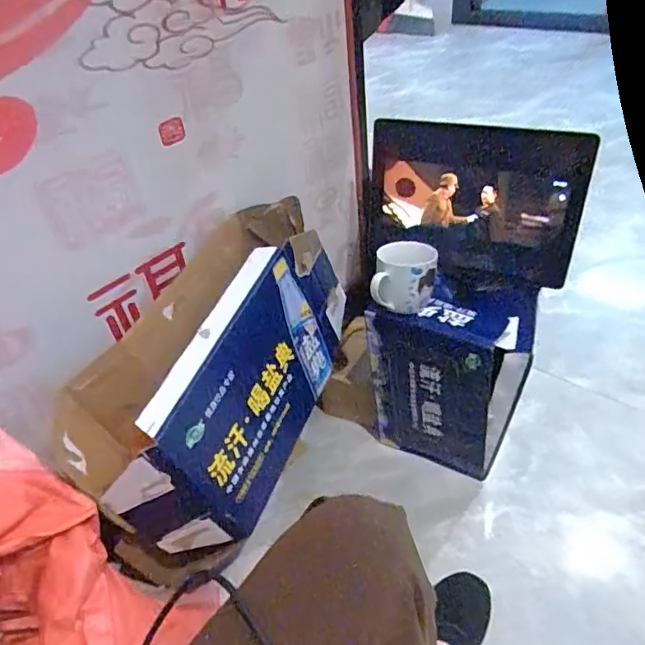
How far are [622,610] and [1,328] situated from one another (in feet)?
2.895

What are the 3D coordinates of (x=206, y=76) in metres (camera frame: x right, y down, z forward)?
(-0.142, -0.300, 0.643)

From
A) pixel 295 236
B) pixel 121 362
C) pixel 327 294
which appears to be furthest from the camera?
pixel 327 294

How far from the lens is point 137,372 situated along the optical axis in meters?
0.641

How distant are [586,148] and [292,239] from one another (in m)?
0.414

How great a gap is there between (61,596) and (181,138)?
20.20 inches

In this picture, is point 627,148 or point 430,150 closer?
point 430,150

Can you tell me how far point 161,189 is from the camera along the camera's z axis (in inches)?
25.46

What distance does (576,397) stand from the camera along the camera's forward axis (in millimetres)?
1013

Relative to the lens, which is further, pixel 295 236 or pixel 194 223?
pixel 295 236

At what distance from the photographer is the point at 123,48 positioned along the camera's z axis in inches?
22.21

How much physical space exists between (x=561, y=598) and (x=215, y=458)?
545mm

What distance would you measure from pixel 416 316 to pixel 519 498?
377mm

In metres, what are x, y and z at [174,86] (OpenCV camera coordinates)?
(-0.171, -0.273, 0.613)

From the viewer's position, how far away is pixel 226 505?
66.8 cm

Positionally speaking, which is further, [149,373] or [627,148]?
[627,148]

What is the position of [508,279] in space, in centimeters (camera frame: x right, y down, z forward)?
(28.7, -6.7, 81.7)

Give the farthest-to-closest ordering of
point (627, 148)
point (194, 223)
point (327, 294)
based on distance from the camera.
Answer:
point (627, 148) → point (327, 294) → point (194, 223)

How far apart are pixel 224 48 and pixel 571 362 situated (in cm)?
86.8

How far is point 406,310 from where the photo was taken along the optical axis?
752 mm

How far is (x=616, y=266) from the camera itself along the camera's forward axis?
4.328ft

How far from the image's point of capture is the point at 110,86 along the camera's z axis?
55.9 centimetres

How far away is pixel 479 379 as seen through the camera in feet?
2.453
